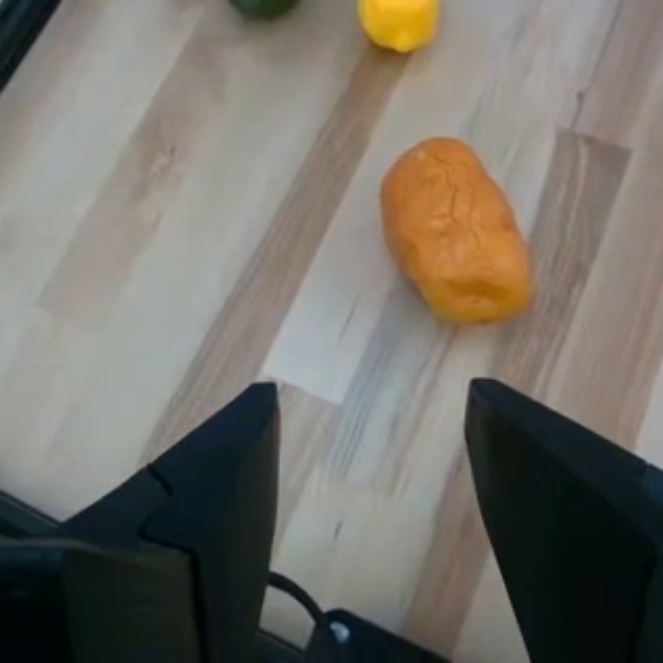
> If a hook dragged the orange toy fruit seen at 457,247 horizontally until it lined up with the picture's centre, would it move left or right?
left
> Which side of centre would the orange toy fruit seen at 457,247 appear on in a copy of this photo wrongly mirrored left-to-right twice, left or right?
right
